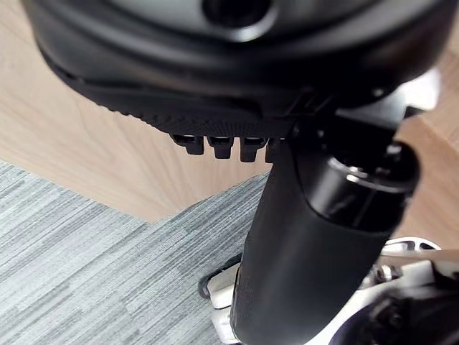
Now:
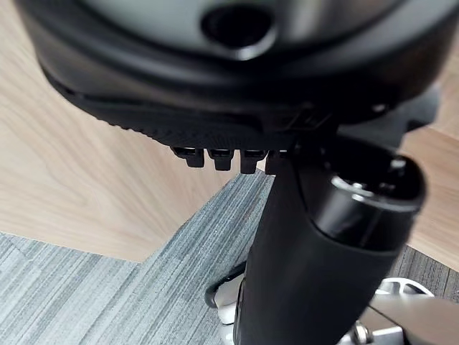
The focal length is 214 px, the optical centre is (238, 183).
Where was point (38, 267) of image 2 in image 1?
[58, 190]
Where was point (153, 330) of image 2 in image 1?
[143, 288]
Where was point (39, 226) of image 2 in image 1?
[59, 171]
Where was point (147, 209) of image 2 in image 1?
[172, 180]
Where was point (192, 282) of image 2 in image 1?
[192, 258]
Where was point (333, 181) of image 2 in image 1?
moved
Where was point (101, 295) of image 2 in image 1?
[106, 237]
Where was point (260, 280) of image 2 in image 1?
on the gripper
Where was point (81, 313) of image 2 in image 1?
[84, 247]
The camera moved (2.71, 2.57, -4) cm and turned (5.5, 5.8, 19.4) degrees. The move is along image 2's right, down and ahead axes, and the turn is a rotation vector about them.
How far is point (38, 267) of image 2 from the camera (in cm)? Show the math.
Match in image 1: (58, 190)
Lens distortion: small
With the camera's turn undone = (58, 190) rotated by (-5.5, -5.8, -19.4) degrees = (31, 283)
Parallax in y = 283 - 267 = 16 px
Pixels from centre = 283 - 183 = 100 px
Depth = (focal length * move down - pixels from centre * move ahead) / parallax = (214 * 2.57 - 100 * (-4)) / 16 = (549.98 - (-400)) / 16 = 949.98 / 16 = 59.4 cm
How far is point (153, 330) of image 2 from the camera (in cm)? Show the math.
Match in image 1: (143, 288)
Lens distortion: small
With the camera's turn undone = (143, 288) rotated by (-5.5, -5.8, -19.4) degrees = (159, 353)
Parallax in y = 353 - 330 = 23 px
Pixels from centre = 353 - 183 = 170 px
Depth = (focal length * move down - pixels from centre * move ahead) / parallax = (214 * 2.57 - 170 * (-4)) / 23 = (549.98 - (-680)) / 23 = 1229.98 / 23 = 53.5 cm
